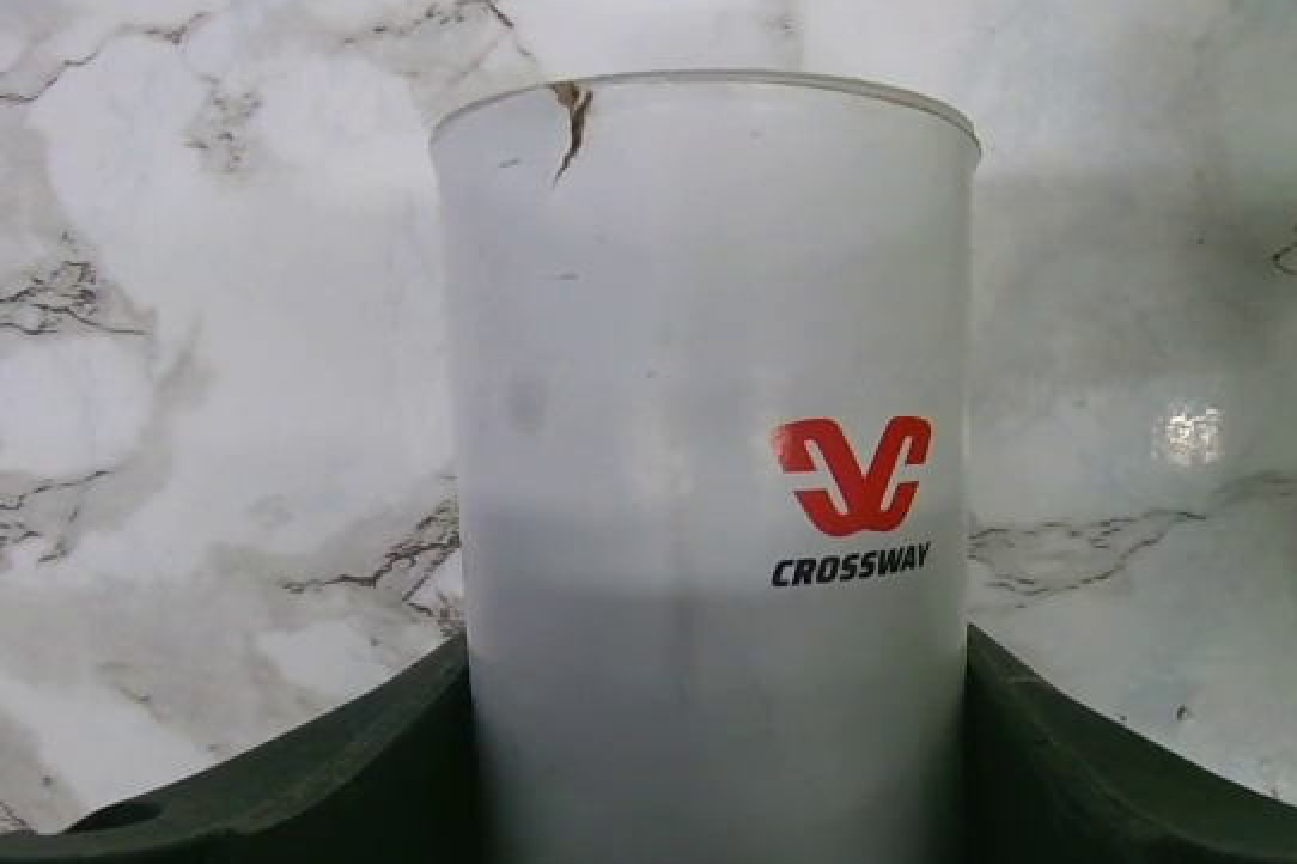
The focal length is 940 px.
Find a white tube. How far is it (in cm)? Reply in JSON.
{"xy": [709, 266], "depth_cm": 8.9}
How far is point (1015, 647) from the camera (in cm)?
15.4
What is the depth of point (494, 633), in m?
0.10
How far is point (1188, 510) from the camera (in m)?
0.15
